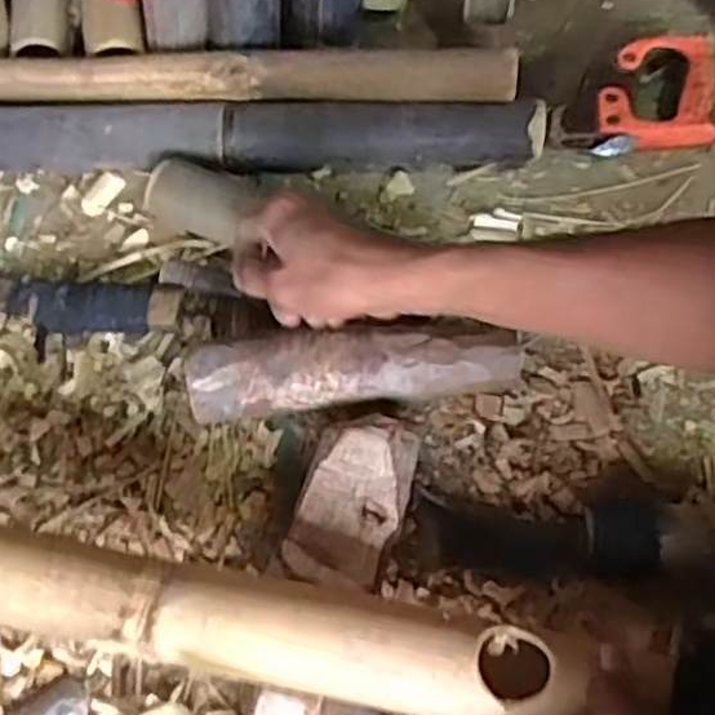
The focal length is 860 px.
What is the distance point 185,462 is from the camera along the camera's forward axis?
661 millimetres

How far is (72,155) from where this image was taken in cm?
75.3

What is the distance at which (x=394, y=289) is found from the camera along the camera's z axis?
48.9cm

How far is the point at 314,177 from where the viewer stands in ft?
2.558

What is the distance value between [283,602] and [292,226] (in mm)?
226

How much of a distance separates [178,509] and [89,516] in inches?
2.62

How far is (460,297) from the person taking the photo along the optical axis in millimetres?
484

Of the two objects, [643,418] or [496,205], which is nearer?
[643,418]

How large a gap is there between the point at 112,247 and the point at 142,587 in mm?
343

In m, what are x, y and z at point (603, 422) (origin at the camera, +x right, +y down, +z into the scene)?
(0.192, 0.050, 0.672)

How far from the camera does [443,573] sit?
62.0cm

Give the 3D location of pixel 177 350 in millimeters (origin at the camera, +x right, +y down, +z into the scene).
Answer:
(-148, -6, 704)

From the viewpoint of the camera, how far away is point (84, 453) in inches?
26.27

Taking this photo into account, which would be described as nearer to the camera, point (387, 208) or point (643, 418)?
point (643, 418)

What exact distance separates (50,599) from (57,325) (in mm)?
262

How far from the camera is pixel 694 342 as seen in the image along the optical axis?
44.5cm

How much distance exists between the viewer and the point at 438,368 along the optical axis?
0.644 m

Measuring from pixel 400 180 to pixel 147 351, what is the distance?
10.75 inches

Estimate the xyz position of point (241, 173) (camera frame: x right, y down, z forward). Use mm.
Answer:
(-105, -166, 775)

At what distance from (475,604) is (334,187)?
0.389 meters
